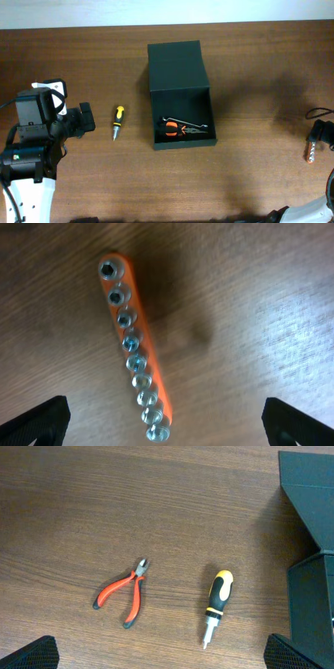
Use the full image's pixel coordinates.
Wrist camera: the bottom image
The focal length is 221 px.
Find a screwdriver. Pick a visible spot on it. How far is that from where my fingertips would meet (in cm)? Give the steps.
Where the fingertips would meet: at (160, 646), depth ≈ 9.5 cm
Screwdriver: at (218, 606), depth ≈ 32.0 cm
Ahead = object depth - fingertip depth = 32.0 - 9.5 = 22.5 cm
Right of the fingertips ≈ 8.2 cm
Down from the fingertips ≈ 2.0 cm
Total distance = √(ahead² + right² + down²) = √(22.5² + 8.2² + 2.0²) = 24.0 cm
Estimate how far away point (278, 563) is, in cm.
36.7
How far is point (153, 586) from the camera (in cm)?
35.3
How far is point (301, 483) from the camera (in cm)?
41.1
